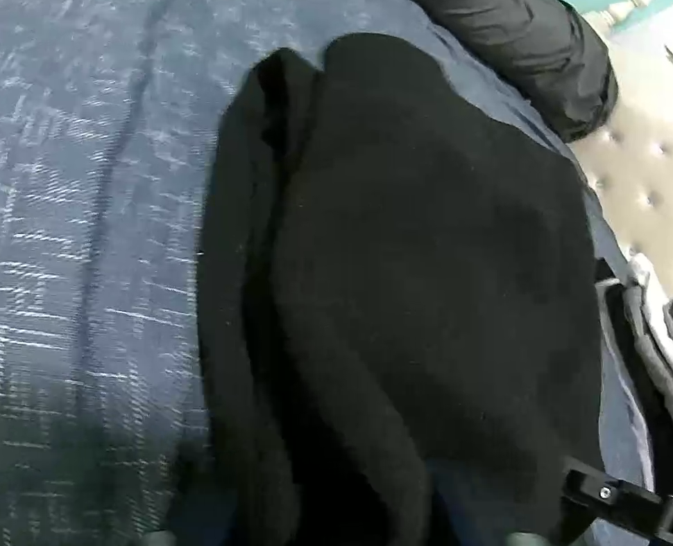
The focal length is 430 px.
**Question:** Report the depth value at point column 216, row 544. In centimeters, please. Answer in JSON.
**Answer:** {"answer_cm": 6.7}

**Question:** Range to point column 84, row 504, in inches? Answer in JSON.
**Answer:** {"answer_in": 3.1}

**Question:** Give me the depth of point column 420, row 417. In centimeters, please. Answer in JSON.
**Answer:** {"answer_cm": 11.6}

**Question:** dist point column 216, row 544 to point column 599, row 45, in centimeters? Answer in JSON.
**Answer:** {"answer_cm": 117.7}

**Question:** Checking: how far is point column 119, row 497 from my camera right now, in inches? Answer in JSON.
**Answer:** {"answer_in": 3.4}

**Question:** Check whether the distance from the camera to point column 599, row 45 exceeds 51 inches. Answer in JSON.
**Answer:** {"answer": false}

